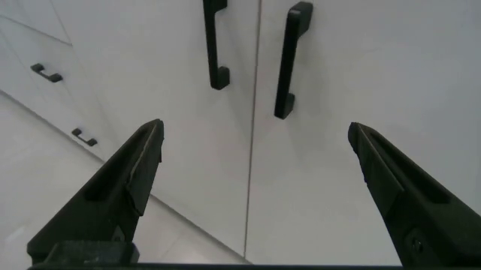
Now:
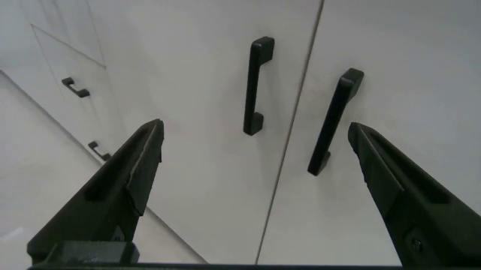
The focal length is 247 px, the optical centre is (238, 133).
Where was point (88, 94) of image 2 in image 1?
[60, 78]
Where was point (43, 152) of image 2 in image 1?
[28, 146]
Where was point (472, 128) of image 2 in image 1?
[413, 46]
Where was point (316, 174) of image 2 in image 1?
[282, 117]
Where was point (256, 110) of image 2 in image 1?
[220, 64]
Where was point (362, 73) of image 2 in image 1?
[311, 4]
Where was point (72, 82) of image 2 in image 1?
[42, 67]
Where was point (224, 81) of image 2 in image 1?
[186, 38]
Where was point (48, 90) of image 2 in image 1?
[20, 81]
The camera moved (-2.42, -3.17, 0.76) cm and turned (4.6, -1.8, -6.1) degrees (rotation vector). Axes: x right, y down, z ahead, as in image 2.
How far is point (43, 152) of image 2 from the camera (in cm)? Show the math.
Match in image 1: (28, 146)
Lens distortion: small
With the camera's turn undone = (28, 146) rotated by (-4.6, 1.8, 6.1) degrees = (39, 144)
Disparity in y = 144 - 152 = -8 px, too small to triangulate
Estimated depth ≈ 100.5 cm
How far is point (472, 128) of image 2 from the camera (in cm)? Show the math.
Match in image 1: (413, 46)
Lens distortion: small
With the camera's turn undone = (413, 46) rotated by (-4.6, 1.8, 6.1) degrees = (428, 85)
Disparity in x = 428 - 472 = -44 px
Pixels from centre = 428 - 238 = 190 px
Depth = (focal length * move right - pixels from centre * move ahead) / disparity = (247 * (-2.42) - 190 * 0.76) / (-44) = (-597.74 - 144.4) / (-44) = -742.14 / (-44) = 16.9 cm
